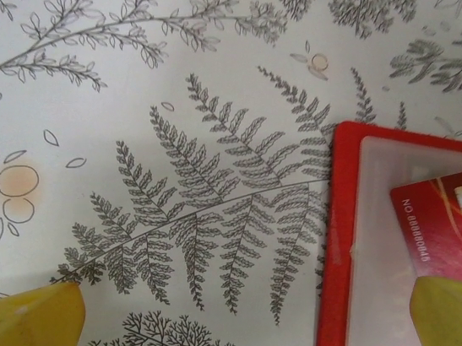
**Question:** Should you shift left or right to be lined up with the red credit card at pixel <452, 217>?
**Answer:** right

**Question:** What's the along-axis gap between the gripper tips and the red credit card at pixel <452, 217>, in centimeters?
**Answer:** 3.9 cm

